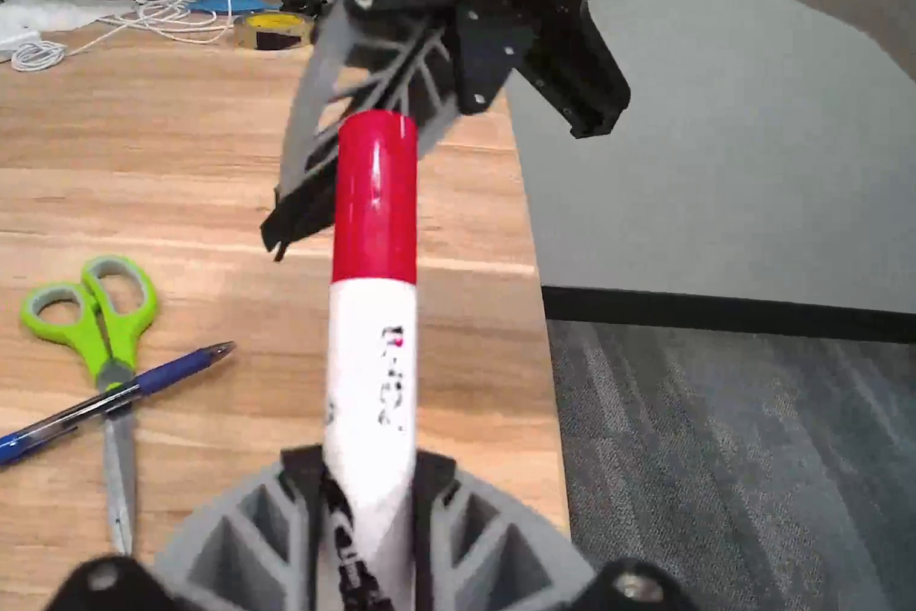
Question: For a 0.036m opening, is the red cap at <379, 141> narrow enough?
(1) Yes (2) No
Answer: 1

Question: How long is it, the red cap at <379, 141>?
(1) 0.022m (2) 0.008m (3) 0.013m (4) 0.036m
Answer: 4

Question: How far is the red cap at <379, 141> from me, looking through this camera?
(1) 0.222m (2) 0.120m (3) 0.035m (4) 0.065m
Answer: 2

